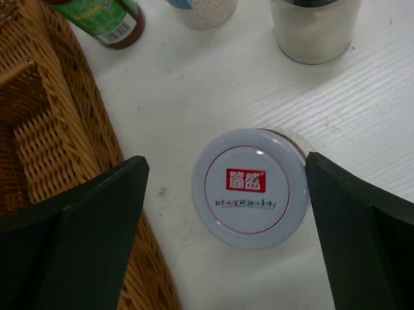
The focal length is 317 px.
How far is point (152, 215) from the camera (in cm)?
26.6
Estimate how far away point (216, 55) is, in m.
0.286
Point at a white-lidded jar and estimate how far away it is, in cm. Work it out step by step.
Pixel: (251, 187)
Edge pixels: (248, 248), (253, 129)
Apparent span = √((253 − 248)² + (248 − 129)²) = 119 px
True span ≈ 5.9 cm
Distance from the camera = focal length × true span / apparent span = 317 × 5.9 / 119 = 15.7 cm
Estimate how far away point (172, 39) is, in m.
0.300
